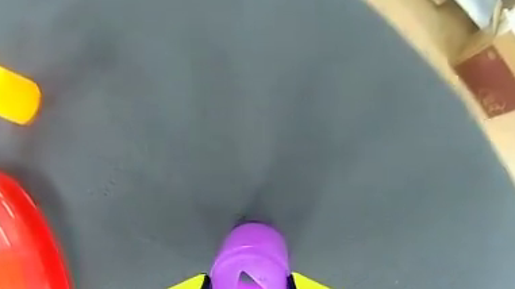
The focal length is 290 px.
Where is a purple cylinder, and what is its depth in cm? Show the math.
Pixel: (249, 274)
Edges: (210, 274), (288, 274)
Apparent span = 288 - 210 = 78 px
True span ~ 3.0 cm
Depth = focal length * true span / apparent span = 290 * 3.0 / 78 = 11.2 cm
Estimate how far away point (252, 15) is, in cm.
16.4
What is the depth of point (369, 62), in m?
0.167
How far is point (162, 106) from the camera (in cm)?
16.0
